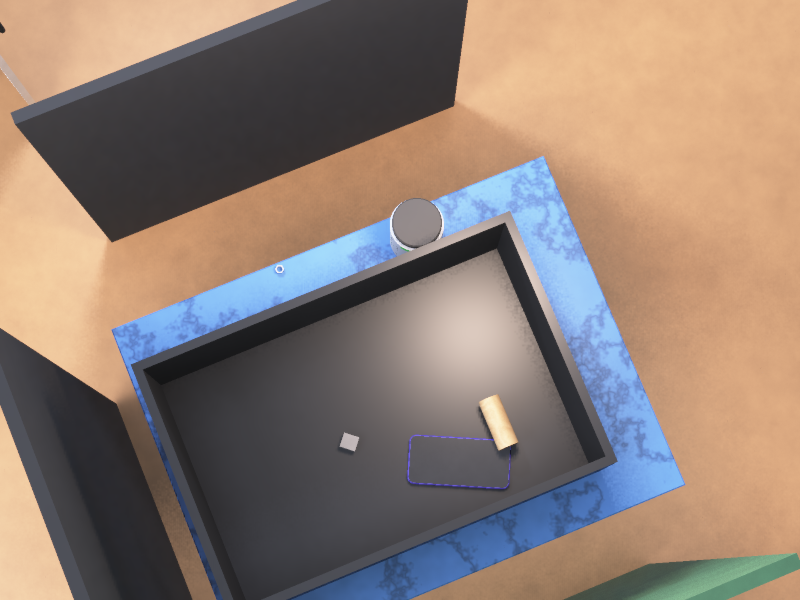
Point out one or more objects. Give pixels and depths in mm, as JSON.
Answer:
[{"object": "jar", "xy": [415, 225], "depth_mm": 2800}, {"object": "phone", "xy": [458, 462], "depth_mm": 2876}]

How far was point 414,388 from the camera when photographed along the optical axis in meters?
2.901

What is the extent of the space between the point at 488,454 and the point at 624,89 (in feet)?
4.054

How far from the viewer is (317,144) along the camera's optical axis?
3.696 metres

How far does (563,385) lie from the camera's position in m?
2.809

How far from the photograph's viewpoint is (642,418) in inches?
114.13

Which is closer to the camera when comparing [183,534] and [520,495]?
[520,495]

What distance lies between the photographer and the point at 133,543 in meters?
3.134

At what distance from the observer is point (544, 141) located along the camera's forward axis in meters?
3.837

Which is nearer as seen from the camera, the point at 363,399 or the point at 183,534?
the point at 363,399

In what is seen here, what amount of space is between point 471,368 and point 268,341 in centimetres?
32.3

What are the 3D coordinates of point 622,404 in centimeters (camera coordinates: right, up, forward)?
(35.0, -16.4, 290.2)

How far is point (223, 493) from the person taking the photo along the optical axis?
2.875 meters

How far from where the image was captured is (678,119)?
3846mm

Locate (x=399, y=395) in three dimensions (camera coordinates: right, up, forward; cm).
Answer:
(-0.1, -15.0, 290.0)

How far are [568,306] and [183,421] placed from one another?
633 mm

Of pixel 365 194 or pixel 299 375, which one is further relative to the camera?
pixel 365 194

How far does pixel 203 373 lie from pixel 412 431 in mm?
341
